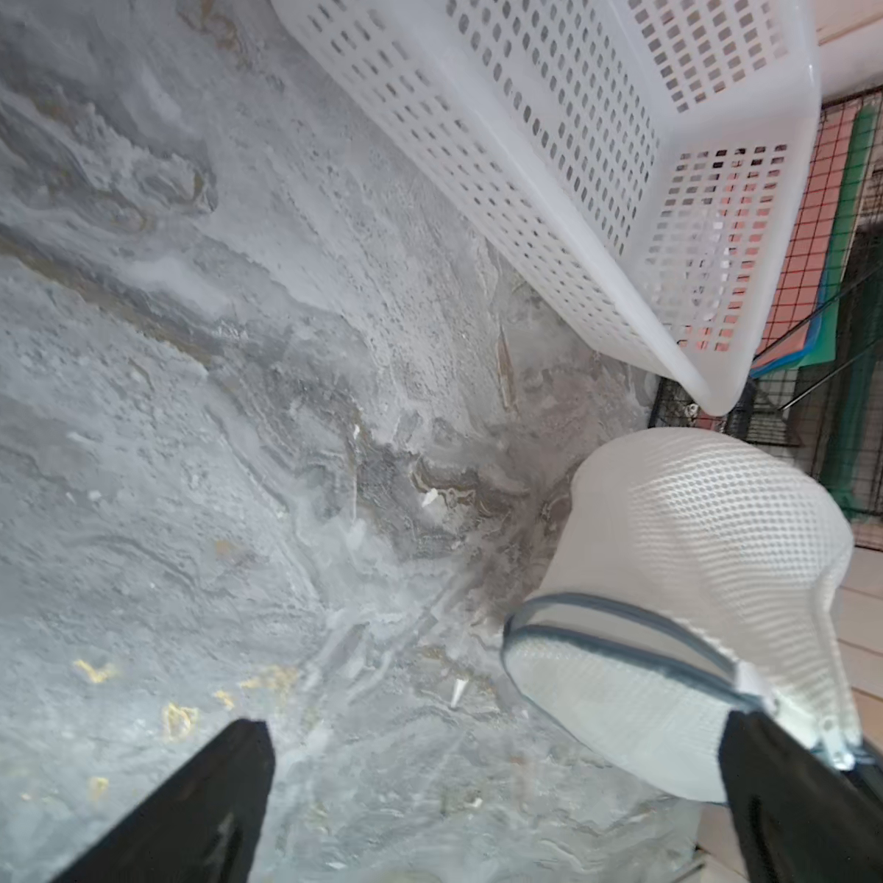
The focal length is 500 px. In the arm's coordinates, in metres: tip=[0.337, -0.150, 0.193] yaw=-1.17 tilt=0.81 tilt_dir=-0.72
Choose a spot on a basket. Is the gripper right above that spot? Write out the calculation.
Basket: at (610, 126)
Where the gripper would land: (224, 528)
Offset right in the picture ≈ 0.264 m
Offset up in the picture ≈ 0.226 m
Picture right, in the arm's axes = (cos(yaw), sin(yaw)) = (cos(-1.17), sin(-1.17)) = (0.390, -0.921)
Picture up, in the arm's axes = (-sin(yaw), cos(yaw)) = (0.921, 0.390)
Move = offset right × picture right + offset up × picture up = 0.264 × (0.390, -0.921) + 0.226 × (0.921, 0.390) = (0.311, -0.155) m
Goal = tip + move = (0.337, -0.150) + (0.311, -0.155) = (0.648, -0.305) m
Length of the move = √(0.311² + (-0.155)²) = 0.347 m
Lined up (within 0.02 m)? 0.347 ≥ 0.02, so no
